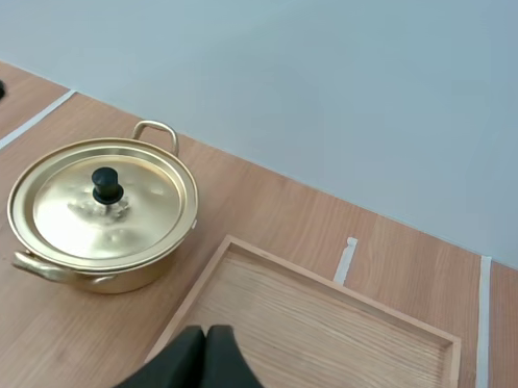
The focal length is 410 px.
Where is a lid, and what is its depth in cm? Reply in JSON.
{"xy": [142, 204], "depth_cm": 37.6}
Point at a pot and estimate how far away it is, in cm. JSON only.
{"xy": [116, 277], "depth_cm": 34.8}
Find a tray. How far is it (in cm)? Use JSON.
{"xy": [335, 333], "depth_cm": 39.6}
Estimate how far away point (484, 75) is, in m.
0.359
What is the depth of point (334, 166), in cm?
49.9
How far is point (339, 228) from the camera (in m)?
0.496
